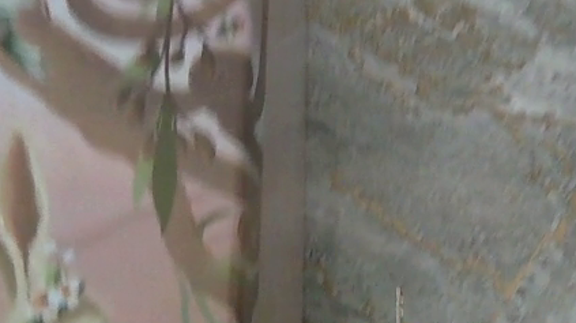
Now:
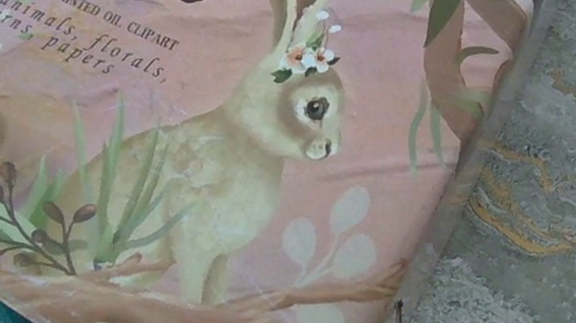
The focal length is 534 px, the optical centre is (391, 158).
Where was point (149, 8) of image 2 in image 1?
out of view
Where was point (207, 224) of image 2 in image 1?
out of view
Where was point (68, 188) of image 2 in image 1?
out of view
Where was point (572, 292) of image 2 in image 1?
out of view
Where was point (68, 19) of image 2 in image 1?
out of view
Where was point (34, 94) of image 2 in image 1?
out of view
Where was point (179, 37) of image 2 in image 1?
out of view
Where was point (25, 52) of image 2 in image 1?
out of view
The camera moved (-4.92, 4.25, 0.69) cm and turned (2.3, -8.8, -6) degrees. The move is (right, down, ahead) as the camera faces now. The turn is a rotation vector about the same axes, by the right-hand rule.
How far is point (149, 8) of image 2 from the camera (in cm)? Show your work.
Same point in image 1: out of view, so can't triangulate
Depth ≈ 11.5 cm
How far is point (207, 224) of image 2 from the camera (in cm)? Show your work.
Same point in image 1: out of view, so can't triangulate
Depth ≈ 10.2 cm
